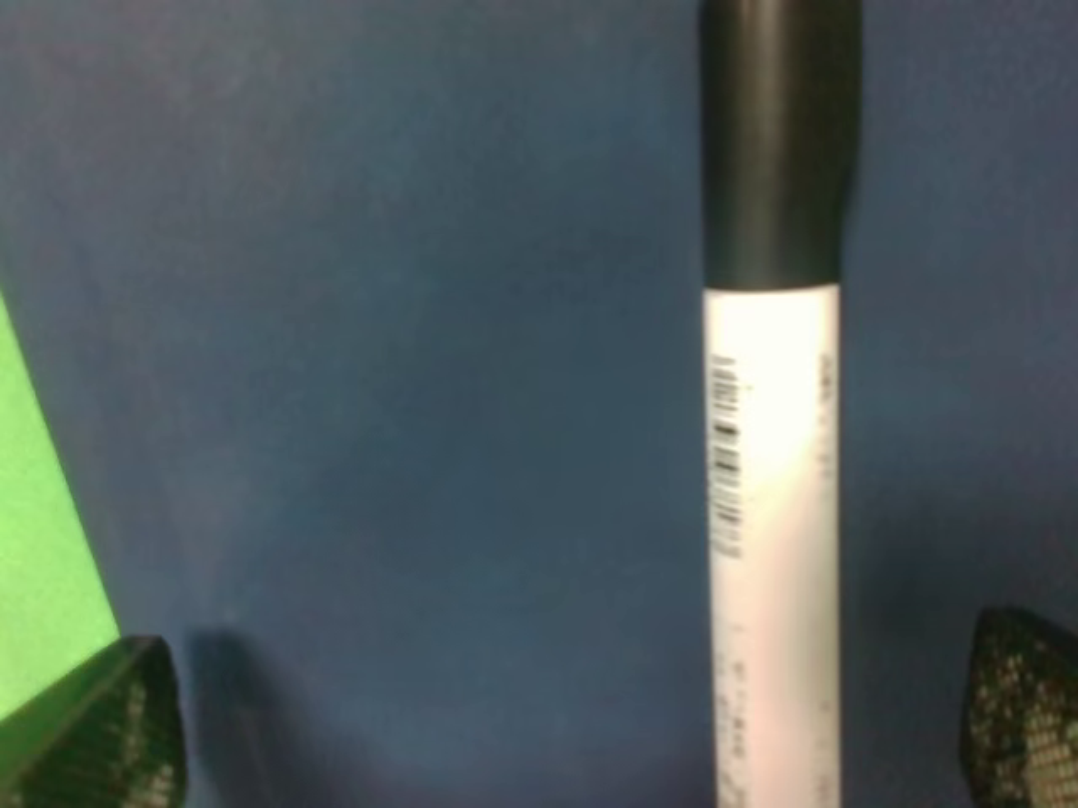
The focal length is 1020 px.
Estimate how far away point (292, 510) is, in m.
0.137
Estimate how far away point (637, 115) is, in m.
0.128
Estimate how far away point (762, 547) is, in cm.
13.0
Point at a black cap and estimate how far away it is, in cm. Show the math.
Location: (780, 83)
Edge pixels: (703, 145), (856, 145)
Apparent span = 856 - 703 = 153 px
Actual span ≈ 1.8 cm
Depth = focal length * actual span / apparent span = 1020 * 1.8 / 153 = 12.0 cm
